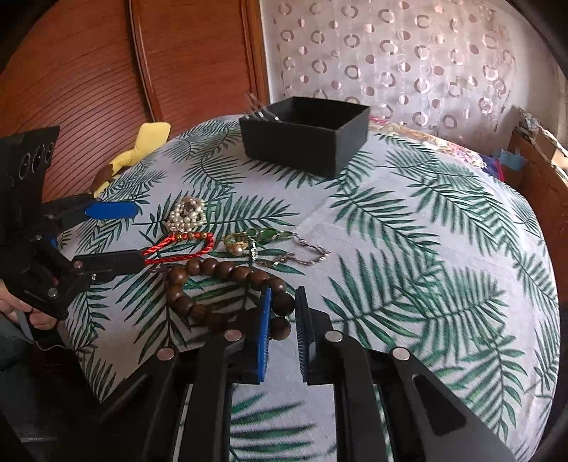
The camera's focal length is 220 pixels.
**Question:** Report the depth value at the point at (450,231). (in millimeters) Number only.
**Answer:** 159

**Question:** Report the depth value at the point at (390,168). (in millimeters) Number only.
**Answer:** 232

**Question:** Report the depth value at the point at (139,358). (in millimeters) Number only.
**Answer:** 113

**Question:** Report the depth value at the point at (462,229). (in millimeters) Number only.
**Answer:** 160

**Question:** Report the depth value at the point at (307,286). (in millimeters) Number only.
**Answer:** 144

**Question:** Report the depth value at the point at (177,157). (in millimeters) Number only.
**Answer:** 315

